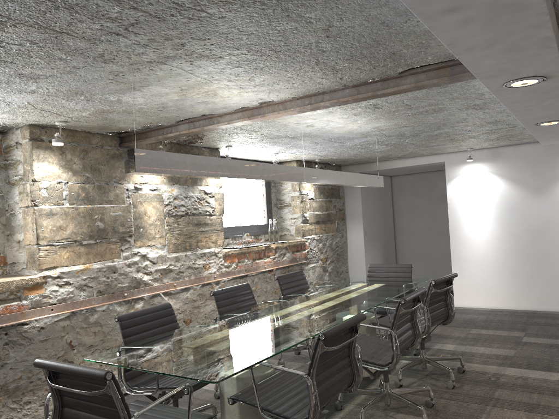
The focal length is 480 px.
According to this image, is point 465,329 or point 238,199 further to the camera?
point 238,199

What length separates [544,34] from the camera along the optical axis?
1.85 metres

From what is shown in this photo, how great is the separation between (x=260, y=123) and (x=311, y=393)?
2.32 metres

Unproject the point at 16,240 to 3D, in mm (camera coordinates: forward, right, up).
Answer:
(3566, -1940, -231)

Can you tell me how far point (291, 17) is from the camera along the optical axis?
188 centimetres

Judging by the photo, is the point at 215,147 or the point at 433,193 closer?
the point at 215,147

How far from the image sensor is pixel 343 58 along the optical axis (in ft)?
7.89

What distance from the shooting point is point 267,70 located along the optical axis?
2536mm

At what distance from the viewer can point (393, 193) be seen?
861 cm

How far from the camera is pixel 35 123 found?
344 cm

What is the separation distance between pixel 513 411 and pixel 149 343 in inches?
94.8

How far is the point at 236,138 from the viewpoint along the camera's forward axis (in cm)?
457

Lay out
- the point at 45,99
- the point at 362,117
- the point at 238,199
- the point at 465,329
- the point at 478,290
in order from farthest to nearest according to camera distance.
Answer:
1. the point at 478,290
2. the point at 238,199
3. the point at 465,329
4. the point at 362,117
5. the point at 45,99

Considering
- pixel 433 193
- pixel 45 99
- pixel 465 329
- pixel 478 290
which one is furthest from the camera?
pixel 433 193

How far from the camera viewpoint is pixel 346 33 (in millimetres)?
2084

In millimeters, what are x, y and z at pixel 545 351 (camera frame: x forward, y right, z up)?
(4483, 2464, -1312)

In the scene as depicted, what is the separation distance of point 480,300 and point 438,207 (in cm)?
207

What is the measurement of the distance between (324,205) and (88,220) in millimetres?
3935

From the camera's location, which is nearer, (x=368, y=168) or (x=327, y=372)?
(x=327, y=372)

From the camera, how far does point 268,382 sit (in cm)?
268

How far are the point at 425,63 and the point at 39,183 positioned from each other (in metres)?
2.72

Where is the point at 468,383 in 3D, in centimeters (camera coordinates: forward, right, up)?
(377, 147, -136)

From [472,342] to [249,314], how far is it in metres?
2.69
